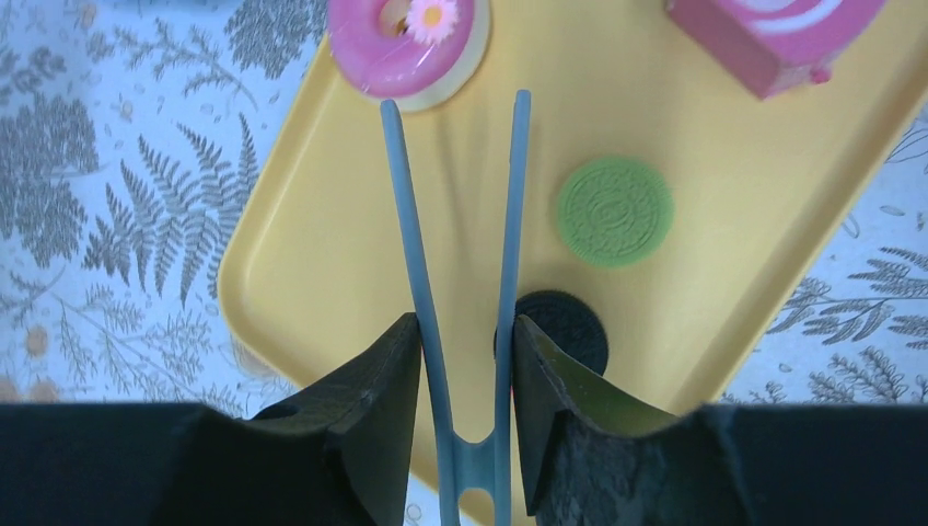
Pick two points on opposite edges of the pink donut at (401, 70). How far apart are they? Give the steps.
Actual span ≈ 6.2 cm
Edges: (332, 55), (482, 55)
Span in pixels = 482 - 332 = 150 px
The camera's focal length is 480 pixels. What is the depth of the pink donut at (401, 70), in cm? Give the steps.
Distance = focal length * actual span / span in pixels = 480 * 6.2 / 150 = 19.8 cm
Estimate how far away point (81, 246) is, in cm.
28.6
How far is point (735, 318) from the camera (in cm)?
18.0
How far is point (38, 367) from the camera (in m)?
0.30
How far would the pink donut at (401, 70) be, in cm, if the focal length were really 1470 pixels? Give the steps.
Distance = focal length * actual span / span in pixels = 1470 * 6.2 / 150 = 60.8 cm
